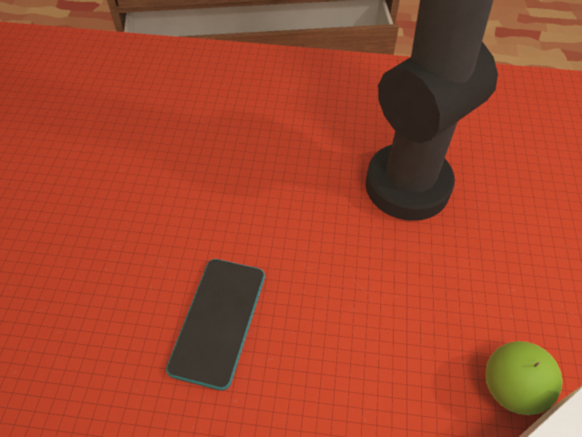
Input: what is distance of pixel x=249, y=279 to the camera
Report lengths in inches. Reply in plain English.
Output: Somewhere near 26.8 inches.
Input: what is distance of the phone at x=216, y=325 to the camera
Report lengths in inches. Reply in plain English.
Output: Somewhere near 25.4 inches.
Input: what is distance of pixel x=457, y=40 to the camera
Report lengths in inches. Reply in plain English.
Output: Somewhere near 21.1 inches.
